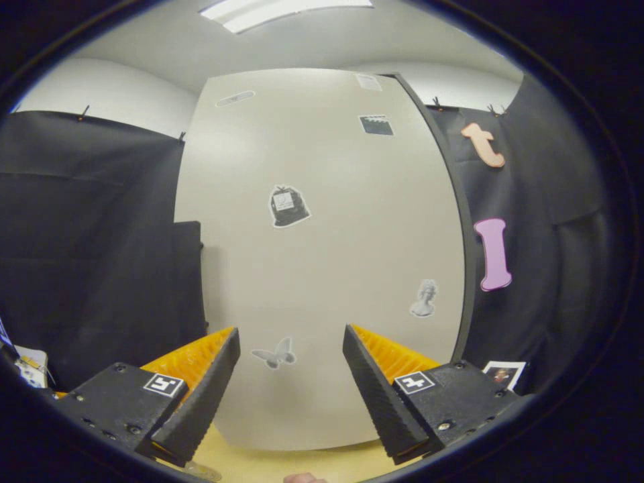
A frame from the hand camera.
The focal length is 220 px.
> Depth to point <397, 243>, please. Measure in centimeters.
Depth: 23.6 cm.
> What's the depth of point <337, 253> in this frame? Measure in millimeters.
Point <337, 253> sits about 247 mm away.
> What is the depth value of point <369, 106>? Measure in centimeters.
Roughly 26.5 cm from the viewpoint.
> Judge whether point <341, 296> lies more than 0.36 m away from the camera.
no
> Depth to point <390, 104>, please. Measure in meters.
Maybe 0.260 m.
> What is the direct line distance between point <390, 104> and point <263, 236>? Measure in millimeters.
Roughly 299 mm in a straight line.
